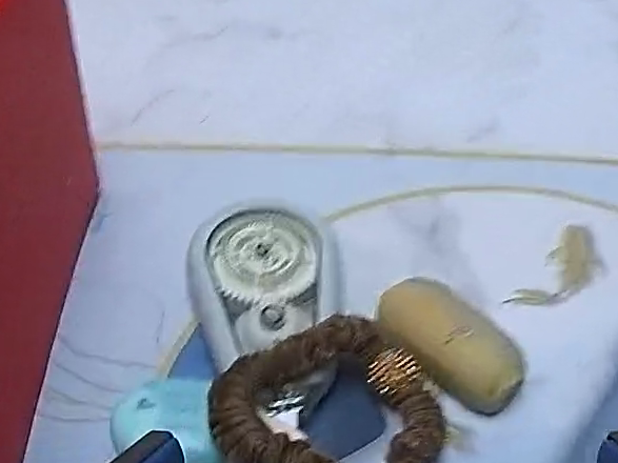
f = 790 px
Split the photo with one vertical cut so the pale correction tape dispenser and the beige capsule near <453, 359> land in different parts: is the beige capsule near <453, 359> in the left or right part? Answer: right
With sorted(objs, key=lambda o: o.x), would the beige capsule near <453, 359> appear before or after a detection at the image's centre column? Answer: after
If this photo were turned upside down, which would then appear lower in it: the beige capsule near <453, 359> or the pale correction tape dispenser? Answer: the pale correction tape dispenser
